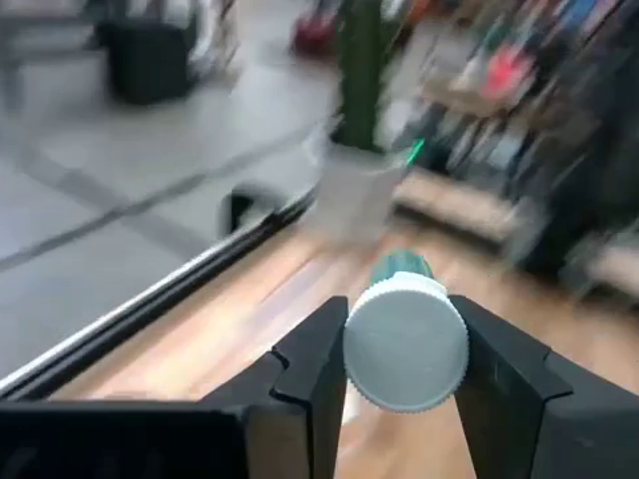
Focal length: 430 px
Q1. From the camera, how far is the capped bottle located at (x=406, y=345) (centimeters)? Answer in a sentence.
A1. The capped bottle located at (x=406, y=345) lies at roughly 8.7 centimeters from the camera.

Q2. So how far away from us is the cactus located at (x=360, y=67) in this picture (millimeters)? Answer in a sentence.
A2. Measured from the camera, the cactus located at (x=360, y=67) is 527 millimeters away.

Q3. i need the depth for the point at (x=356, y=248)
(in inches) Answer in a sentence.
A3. Measured from the camera, the point at (x=356, y=248) is 25.2 inches away.

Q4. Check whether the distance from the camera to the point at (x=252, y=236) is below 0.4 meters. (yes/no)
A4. no

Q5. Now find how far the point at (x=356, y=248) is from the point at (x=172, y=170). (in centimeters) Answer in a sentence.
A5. The estimated distance from the point at (x=356, y=248) to the point at (x=172, y=170) is 231.3 centimeters.

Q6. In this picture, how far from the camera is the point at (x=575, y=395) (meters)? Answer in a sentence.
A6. The z-distance from the camera to the point at (x=575, y=395) is 0.057 meters.

